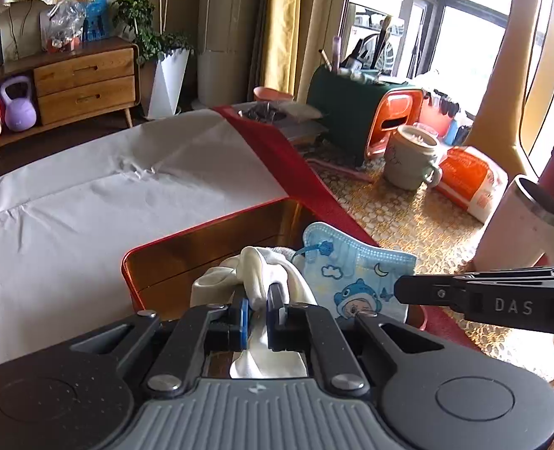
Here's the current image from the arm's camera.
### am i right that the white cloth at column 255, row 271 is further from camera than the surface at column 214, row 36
No

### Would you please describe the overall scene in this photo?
A dark robotic gripper reaches over a table towards an open box holding crumpled pale material and a light blue piece with cartoon bears. A mug and other household items sit around it on a glittery gold surface. Behind the table are a wooden cabinet with drawers, a potted plant and bright windows.

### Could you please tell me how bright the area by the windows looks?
It looks very bright, with daylight washing out much of the view through the glass.

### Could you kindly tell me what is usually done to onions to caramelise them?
They are cooked slowly over low heat.

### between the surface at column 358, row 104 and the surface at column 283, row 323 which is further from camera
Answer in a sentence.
Between the surface at column 283, row 323 and the surface at column 358, row 104, the one that lies farther from the camera is the surface at column 358, row 104.

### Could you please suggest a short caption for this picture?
Gripper reaching into a tabletop box

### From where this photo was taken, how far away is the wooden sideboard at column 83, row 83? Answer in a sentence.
The wooden sideboard at column 83, row 83 is at a depth of 44.8 inches.

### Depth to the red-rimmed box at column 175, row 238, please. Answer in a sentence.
The depth of the red-rimmed box at column 175, row 238 is 9.8 inches.

